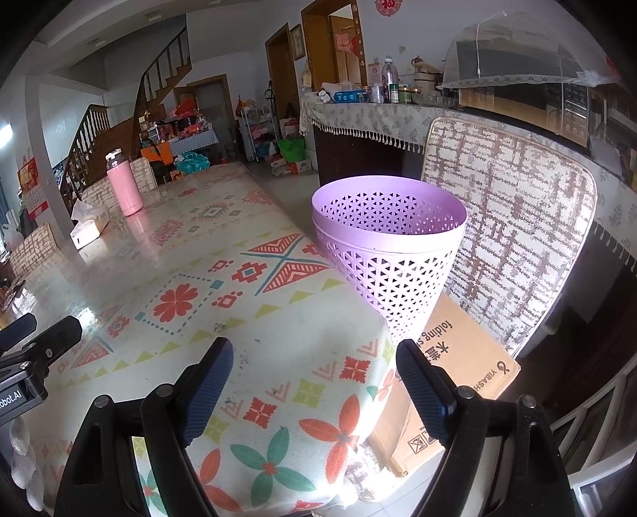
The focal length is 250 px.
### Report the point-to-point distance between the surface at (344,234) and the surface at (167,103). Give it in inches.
194.1in

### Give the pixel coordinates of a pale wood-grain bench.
no pale wood-grain bench in this image

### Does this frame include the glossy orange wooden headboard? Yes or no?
no

